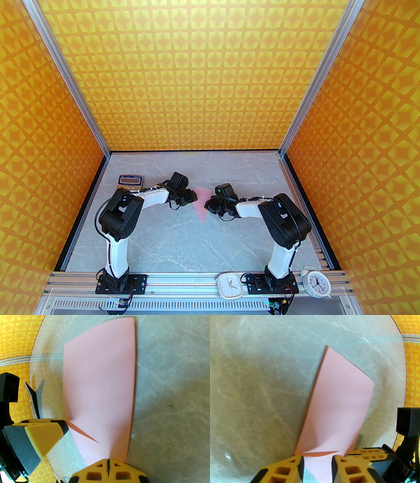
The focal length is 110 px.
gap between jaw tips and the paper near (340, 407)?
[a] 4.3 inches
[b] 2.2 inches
b
